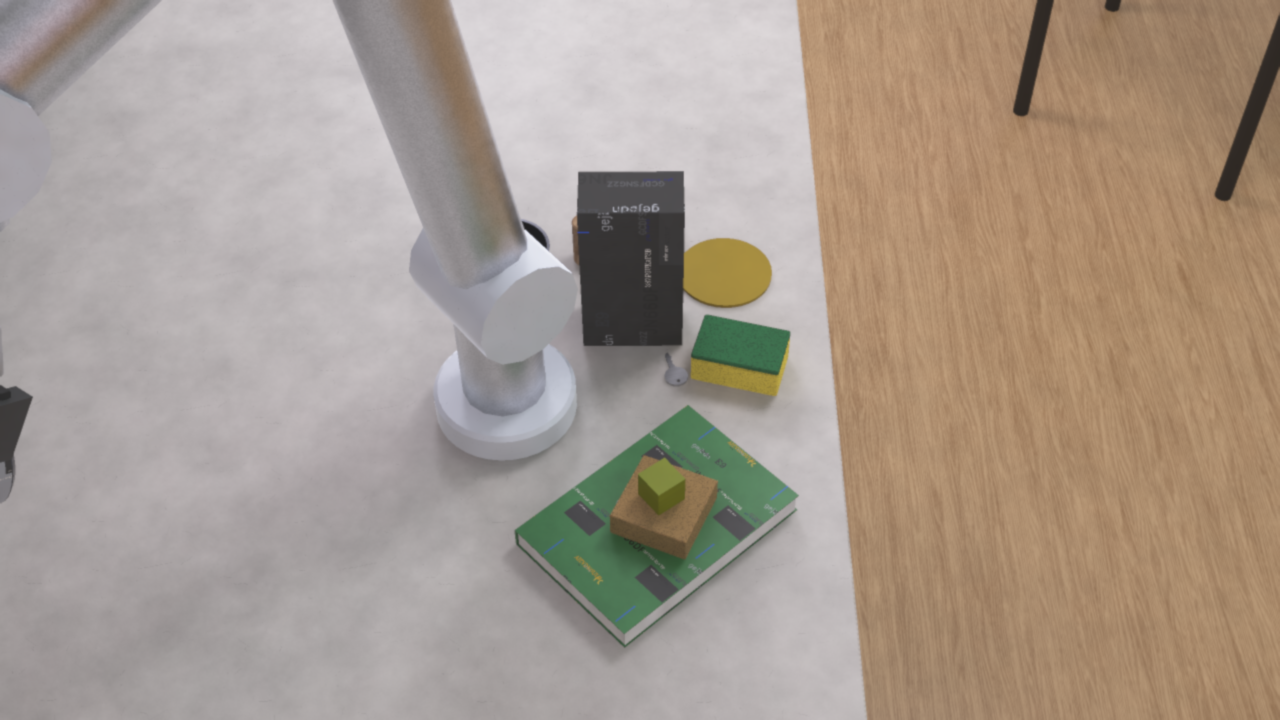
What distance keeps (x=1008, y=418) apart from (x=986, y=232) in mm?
400

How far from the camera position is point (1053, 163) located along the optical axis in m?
2.731

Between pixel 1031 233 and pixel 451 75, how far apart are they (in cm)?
165.6

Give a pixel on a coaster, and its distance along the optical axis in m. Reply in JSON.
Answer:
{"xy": [726, 272], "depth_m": 1.648}

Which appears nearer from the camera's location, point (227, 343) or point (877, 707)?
point (227, 343)

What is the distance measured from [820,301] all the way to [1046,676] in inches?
28.99

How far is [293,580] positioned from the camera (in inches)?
55.26

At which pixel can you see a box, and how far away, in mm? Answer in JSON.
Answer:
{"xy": [631, 257], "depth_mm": 1491}

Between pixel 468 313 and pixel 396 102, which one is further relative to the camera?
pixel 468 313

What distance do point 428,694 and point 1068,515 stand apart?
1205mm

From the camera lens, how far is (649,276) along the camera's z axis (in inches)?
59.47

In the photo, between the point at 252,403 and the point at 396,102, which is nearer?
the point at 396,102

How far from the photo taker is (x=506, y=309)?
4.411 feet

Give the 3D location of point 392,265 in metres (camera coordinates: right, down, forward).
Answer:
(-0.261, -0.100, 1.664)

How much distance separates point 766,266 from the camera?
1654mm

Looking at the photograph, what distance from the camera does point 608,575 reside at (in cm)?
137.8

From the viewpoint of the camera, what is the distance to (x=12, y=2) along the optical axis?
0.975 metres

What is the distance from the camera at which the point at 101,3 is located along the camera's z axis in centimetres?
98.1

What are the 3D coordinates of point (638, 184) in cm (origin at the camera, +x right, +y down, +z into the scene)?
(-0.1, -16.4, 147.4)
